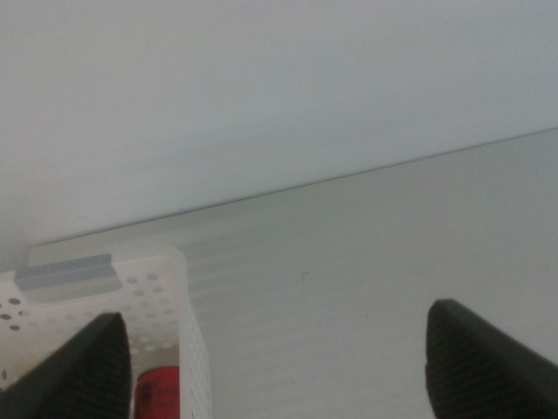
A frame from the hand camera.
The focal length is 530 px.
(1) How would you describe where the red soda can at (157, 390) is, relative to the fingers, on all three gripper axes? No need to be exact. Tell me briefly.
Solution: Looks like 4 in left, 9 in down and 10 in forward.
